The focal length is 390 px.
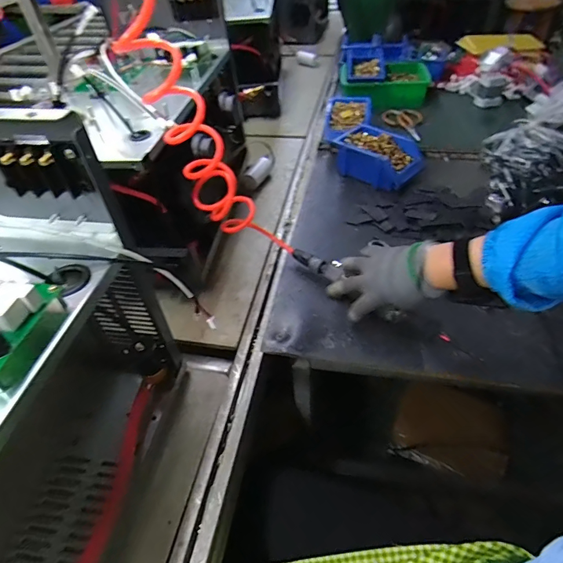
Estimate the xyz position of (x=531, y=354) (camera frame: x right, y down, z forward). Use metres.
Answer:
(0.354, 0.103, 0.559)

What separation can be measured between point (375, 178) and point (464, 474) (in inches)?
30.51

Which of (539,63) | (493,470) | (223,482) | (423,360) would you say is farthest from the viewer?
(539,63)

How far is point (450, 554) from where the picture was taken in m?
0.453

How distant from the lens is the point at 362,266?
57.1cm

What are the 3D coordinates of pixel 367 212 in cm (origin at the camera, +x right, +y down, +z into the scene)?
(17.5, -14.1, 80.1)

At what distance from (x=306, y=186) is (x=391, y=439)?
0.711 meters

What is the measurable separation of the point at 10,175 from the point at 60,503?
1.214 ft

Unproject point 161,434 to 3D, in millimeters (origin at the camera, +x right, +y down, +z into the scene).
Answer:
(-156, 199, 514)

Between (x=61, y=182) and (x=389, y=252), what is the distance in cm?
39.9

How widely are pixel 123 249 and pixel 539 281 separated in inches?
16.08

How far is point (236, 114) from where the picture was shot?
910mm

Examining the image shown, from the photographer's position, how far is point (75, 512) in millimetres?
455

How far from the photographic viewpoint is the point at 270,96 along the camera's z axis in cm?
112.0

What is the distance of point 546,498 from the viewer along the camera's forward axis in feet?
2.999

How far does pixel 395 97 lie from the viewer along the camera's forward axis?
3.463 ft

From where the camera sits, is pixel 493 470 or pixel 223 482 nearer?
pixel 223 482

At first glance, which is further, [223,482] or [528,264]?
[223,482]

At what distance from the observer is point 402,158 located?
0.856 m

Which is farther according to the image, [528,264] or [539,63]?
[539,63]

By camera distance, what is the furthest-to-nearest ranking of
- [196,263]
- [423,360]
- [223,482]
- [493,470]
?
[493,470] → [196,263] → [423,360] → [223,482]

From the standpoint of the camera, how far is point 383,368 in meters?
0.575

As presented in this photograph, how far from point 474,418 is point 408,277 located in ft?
2.214
